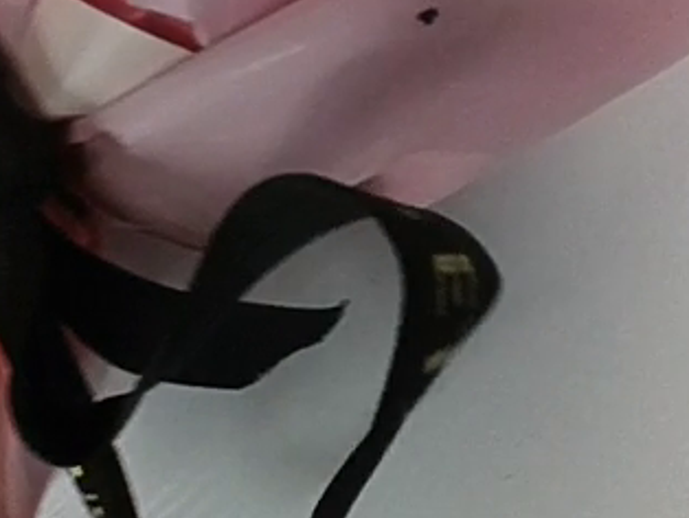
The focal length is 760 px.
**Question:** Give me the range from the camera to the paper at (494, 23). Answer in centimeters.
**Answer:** 13.0 centimeters from the camera.

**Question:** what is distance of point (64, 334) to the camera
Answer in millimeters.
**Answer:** Around 134 millimeters.

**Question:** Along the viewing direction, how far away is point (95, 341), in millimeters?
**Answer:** 136 millimeters, roughly.

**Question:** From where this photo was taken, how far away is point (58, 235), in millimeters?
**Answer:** Somewhere near 126 millimeters.

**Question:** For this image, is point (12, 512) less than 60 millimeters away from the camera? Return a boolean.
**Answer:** False

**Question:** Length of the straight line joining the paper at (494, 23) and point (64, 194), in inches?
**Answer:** My estimate is 3.3 inches.

